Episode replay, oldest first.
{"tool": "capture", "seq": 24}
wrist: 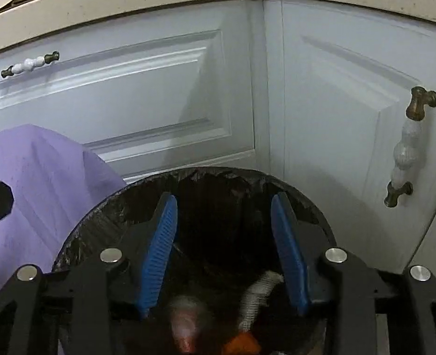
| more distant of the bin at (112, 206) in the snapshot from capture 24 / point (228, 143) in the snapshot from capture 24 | point (228, 143) in the snapshot from capture 24 |
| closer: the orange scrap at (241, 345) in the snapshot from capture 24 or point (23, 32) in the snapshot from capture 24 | orange scrap at (241, 345) in the snapshot from capture 24 |
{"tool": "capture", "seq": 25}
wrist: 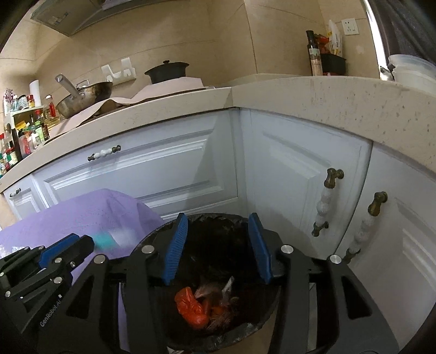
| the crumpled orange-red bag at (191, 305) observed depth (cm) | 25.2 |
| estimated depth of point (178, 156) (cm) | 49.6 |
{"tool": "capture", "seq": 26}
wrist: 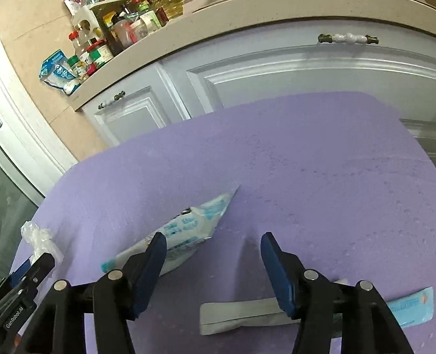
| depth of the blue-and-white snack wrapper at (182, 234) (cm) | 13.2 |
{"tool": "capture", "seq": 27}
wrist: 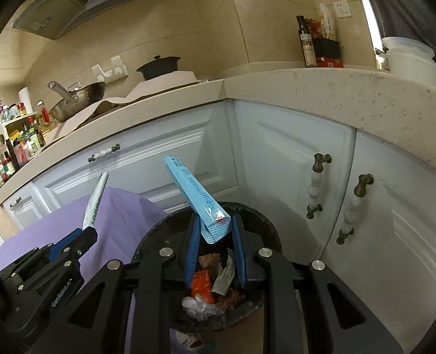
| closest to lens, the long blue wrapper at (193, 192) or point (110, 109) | long blue wrapper at (193, 192) |
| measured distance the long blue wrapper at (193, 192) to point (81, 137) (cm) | 48.0 |
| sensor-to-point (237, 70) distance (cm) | 61.2 |
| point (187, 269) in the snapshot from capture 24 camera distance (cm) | 40.1 |
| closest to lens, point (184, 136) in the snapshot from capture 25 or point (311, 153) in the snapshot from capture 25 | point (311, 153) in the snapshot from capture 25 |
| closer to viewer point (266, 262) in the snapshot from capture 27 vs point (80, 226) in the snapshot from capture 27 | point (266, 262) in the snapshot from capture 27 |
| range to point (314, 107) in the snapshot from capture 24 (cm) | 40.1 |
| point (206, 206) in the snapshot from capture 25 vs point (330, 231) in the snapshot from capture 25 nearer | point (330, 231) in the snapshot from capture 25 |
